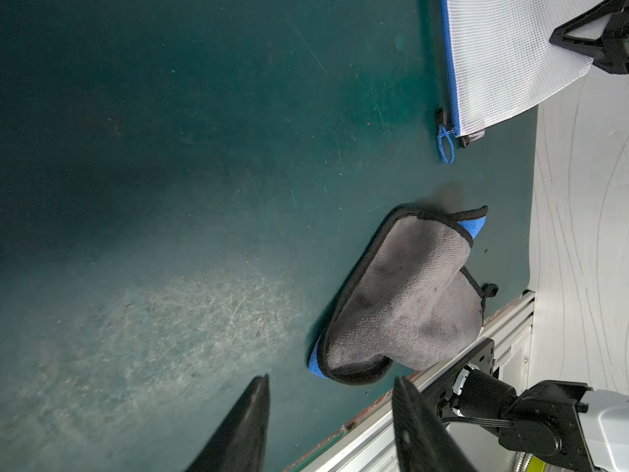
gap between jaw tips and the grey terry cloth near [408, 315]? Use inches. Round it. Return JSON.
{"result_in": 7}

